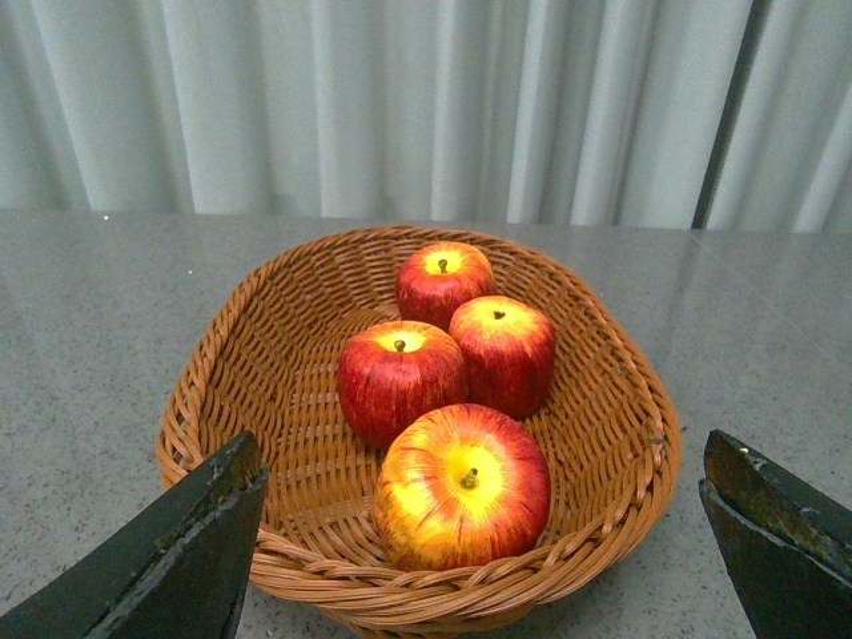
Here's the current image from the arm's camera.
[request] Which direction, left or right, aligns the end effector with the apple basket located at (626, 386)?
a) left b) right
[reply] b) right
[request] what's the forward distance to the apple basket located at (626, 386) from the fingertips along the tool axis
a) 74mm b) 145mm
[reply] b) 145mm
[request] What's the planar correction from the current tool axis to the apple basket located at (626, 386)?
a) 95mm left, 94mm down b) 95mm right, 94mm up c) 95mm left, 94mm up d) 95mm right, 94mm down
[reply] d) 95mm right, 94mm down
